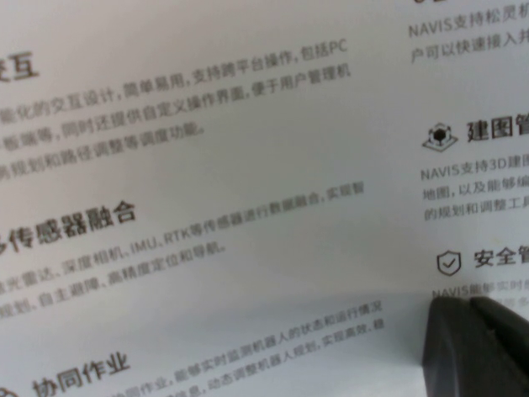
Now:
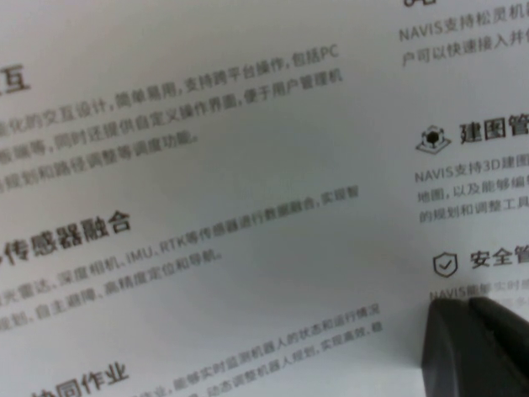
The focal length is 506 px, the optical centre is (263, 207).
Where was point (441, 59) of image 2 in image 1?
[450, 56]
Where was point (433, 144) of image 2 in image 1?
[440, 141]
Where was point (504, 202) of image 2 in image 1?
[509, 201]
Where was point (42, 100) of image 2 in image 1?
[50, 88]
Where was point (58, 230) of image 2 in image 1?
[63, 218]
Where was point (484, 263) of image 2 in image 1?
[488, 262]
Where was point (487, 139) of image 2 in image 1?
[494, 137]
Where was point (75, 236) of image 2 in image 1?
[80, 225]
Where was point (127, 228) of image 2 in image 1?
[132, 218]
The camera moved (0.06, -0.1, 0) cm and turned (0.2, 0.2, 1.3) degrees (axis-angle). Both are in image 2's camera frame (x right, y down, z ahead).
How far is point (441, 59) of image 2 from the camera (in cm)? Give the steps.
In image 1: (450, 56)
Lens distortion: small
Without the rotation = (450, 56) rotated by (-0.2, -0.2, -1.3) degrees = (444, 54)
Disparity in y = 54 - 59 = -5 px, too small to triangulate
Depth: about 9.7 cm
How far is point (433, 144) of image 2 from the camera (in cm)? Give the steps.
In image 1: (440, 141)
Lens distortion: small
Without the rotation = (440, 141) rotated by (-0.2, -0.2, -1.3) degrees = (436, 139)
Disparity in y = 139 - 144 = -5 px, too small to triangulate
Depth: about 10.1 cm
